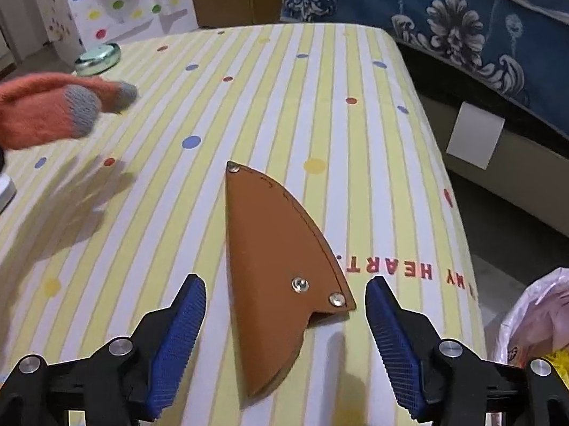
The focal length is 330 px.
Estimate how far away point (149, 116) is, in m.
0.275
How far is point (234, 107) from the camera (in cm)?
26.9
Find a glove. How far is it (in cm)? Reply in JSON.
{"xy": [14, 116], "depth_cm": 11.9}
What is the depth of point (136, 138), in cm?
25.5
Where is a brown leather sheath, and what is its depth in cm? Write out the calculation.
Location: (282, 266)
Opposite edges: (228, 282), (339, 266)
Apparent span = √((339 − 228)² + (282 − 266)²) = 112 px
Real span ≈ 5.5 cm
Distance = focal length × real span / apparent span = 330 × 5.5 / 112 = 16.2 cm
